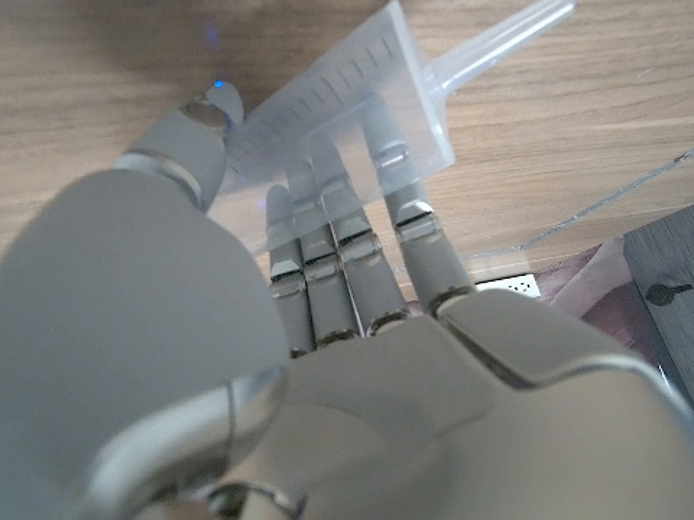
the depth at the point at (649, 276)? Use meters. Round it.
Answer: 1.54 m
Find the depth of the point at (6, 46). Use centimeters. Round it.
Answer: 9 cm
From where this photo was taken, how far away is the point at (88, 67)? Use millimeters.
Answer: 99 mm
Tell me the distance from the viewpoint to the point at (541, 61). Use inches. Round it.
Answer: 6 in
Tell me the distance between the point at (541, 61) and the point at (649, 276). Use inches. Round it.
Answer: 72 in
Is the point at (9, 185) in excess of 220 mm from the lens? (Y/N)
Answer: N
